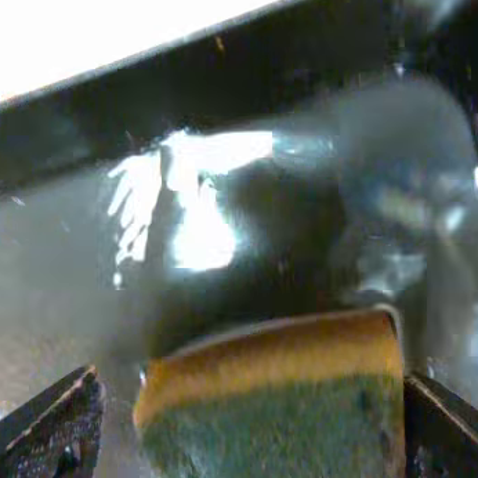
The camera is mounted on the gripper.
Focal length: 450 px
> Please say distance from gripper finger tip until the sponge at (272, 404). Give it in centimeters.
1.0 cm
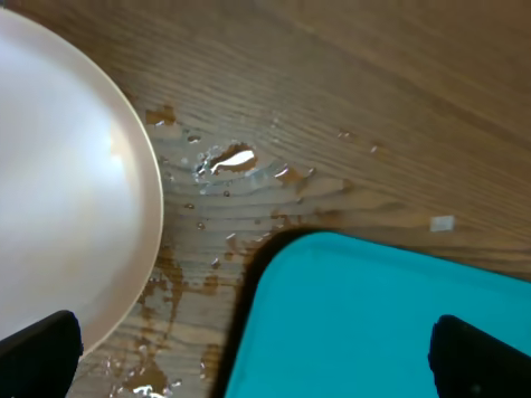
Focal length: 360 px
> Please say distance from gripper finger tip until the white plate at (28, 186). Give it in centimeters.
15.9 cm
